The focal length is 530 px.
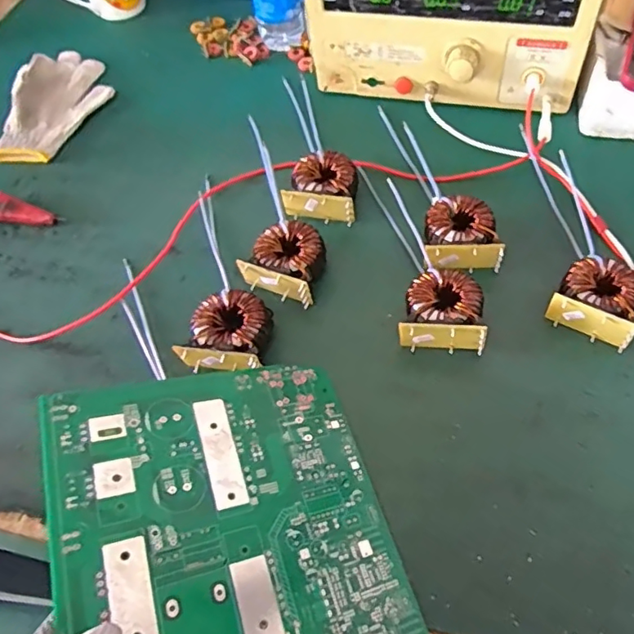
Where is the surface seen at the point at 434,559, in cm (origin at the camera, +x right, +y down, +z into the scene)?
(9.1, 18.7, 39.4)

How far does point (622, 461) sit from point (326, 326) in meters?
0.29

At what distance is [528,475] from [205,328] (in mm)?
308

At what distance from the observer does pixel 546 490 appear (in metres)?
0.41

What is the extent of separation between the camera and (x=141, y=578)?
0.35 metres

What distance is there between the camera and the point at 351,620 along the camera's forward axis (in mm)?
361

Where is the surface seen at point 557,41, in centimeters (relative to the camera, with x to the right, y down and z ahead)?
(26.2, -29.8, 56.1)

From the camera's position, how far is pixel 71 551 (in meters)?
0.35

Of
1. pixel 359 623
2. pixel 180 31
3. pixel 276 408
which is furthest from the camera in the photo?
pixel 180 31

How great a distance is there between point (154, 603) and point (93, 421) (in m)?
0.14

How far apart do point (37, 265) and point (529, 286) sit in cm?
52.2

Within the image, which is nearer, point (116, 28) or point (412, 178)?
point (412, 178)

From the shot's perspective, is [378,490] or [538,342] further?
[538,342]

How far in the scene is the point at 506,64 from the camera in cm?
60.1

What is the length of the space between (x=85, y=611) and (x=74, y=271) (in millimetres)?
372

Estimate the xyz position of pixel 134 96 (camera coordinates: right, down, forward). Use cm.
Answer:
(-24.2, -29.6, 76.1)

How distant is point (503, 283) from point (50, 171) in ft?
1.82

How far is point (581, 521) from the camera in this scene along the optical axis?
392 mm

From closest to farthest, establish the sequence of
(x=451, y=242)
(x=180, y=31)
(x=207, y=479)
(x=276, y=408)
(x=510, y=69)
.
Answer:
(x=207, y=479) → (x=276, y=408) → (x=451, y=242) → (x=510, y=69) → (x=180, y=31)

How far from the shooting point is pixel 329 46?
2.144ft

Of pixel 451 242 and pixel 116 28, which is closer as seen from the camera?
pixel 451 242

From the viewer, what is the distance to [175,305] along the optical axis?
56.2cm

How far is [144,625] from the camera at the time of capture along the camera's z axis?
0.33 metres
